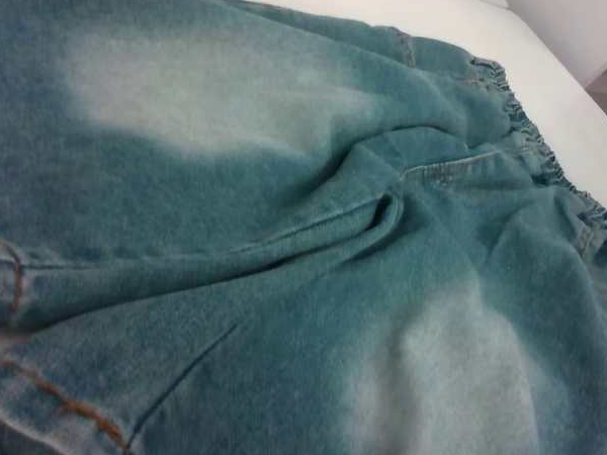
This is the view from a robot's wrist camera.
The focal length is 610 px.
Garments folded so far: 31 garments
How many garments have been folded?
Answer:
31 garments have been folded so far.
how far between the shorts at x=290, y=241 and the spot at x=533, y=141
Use inches. No need to be exact. Number only.
Answer:
13
When you look at this photo, can you tell me which of the two, the spot at x=337, y=313 or the hem at x=48, y=392, is positioned farther away from the camera that took it?
Answer:
spot at x=337, y=313
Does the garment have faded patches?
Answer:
Yes, it has pale faded patches.
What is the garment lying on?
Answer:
The denim garment is lying on a white surface.
Which is further off, the spot at x=533, y=141 or the shorts at x=290, y=241?
Answer:
spot at x=533, y=141
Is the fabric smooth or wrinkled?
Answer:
The fabric is wrinkled, with a fold running along the middle.
